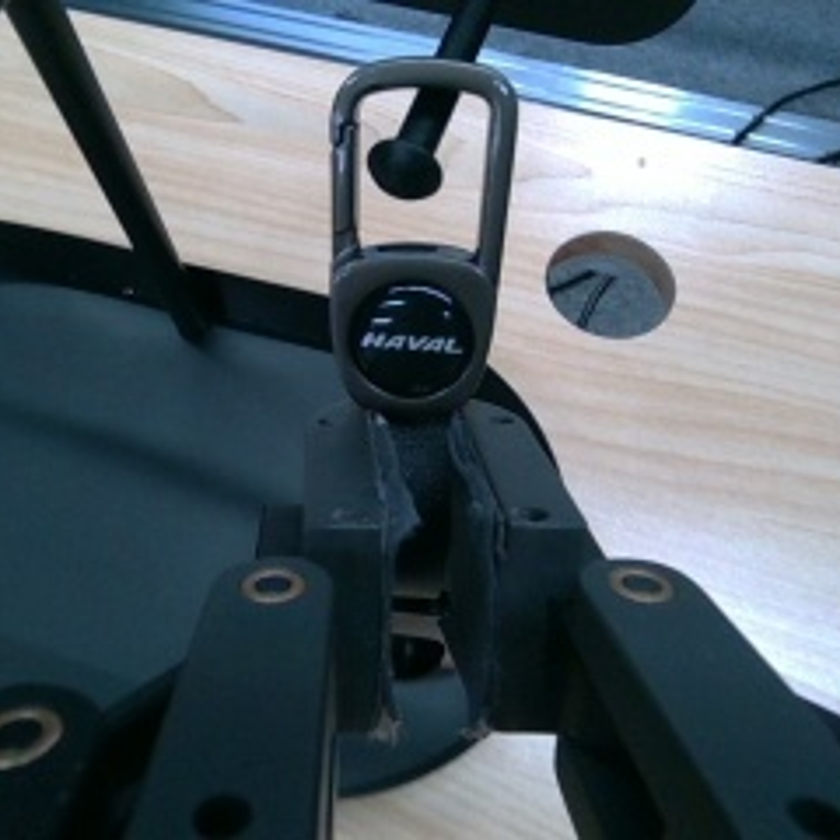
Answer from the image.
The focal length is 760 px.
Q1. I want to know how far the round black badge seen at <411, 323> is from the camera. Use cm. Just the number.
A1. 9.9

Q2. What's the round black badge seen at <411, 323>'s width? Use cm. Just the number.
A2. 1.6

